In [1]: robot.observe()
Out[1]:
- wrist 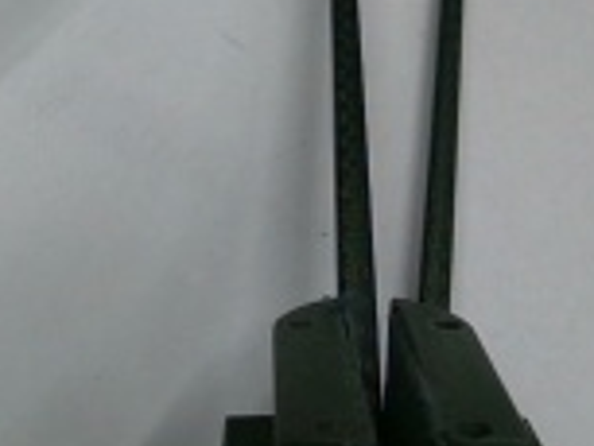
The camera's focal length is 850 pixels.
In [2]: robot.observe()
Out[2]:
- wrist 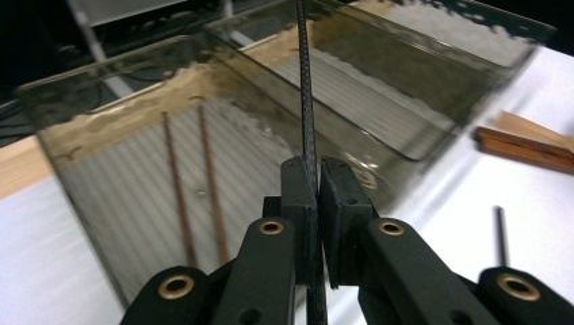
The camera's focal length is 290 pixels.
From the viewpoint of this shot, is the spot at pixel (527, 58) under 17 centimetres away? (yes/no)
no
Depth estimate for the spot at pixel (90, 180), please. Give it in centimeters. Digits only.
27.0
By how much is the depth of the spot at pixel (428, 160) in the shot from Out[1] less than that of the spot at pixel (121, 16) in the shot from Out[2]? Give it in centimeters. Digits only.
128.2
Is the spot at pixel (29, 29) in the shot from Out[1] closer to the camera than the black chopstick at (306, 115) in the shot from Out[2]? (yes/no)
no
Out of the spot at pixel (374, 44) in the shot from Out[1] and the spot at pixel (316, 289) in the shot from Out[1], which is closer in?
spot at pixel (316, 289) in the shot from Out[1]
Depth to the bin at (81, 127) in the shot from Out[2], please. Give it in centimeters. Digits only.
28.6
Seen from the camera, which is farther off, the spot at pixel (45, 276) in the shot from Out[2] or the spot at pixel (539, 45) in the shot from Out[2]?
spot at pixel (539, 45) in the shot from Out[2]
